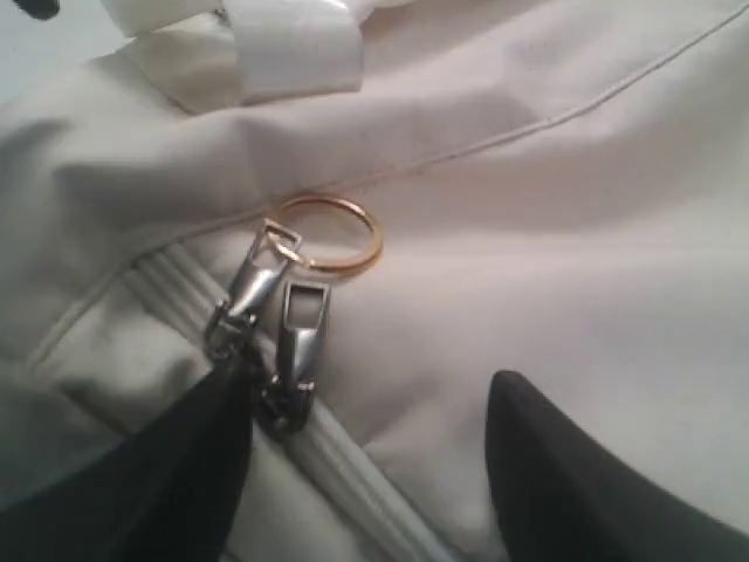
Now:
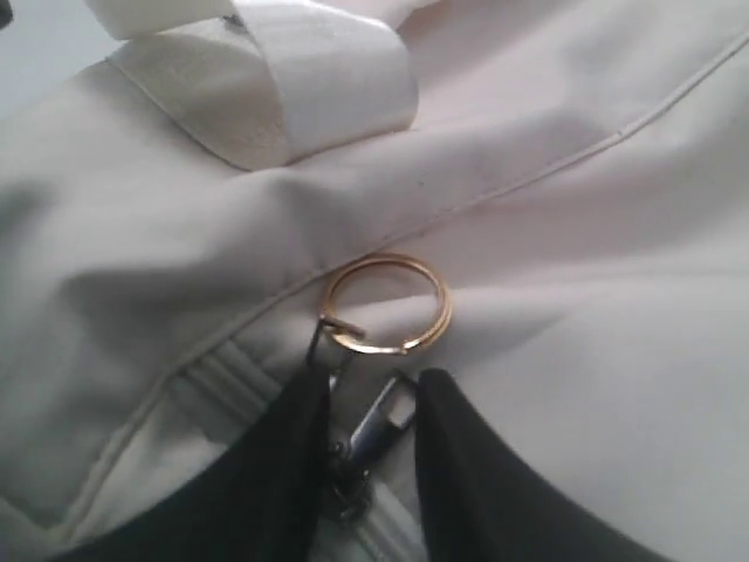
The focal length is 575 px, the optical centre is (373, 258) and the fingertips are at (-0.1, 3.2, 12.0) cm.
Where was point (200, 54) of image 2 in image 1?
[191, 45]
